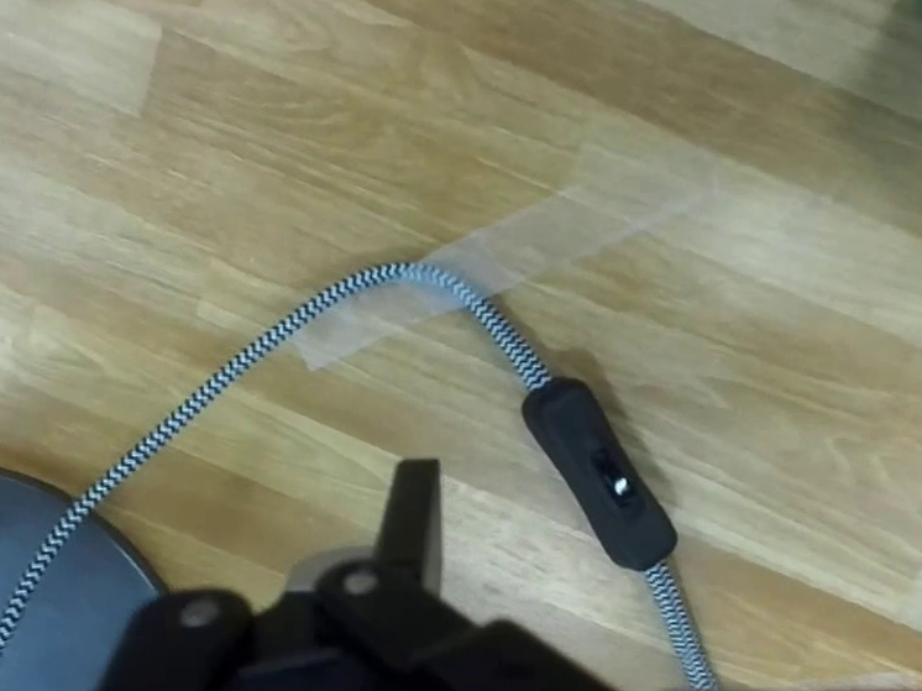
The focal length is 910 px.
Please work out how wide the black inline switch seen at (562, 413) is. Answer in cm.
1.8 cm
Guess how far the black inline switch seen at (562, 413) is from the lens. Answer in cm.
24.5 cm
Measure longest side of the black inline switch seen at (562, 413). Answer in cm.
5.9 cm
